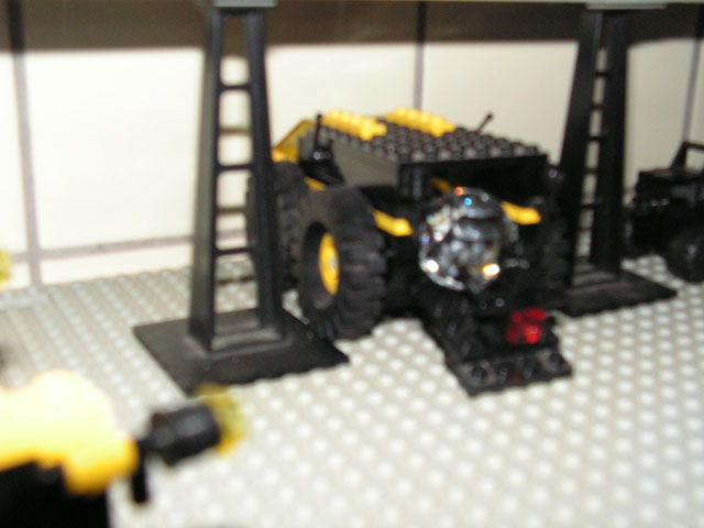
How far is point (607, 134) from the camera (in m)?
0.286
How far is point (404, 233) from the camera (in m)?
0.256
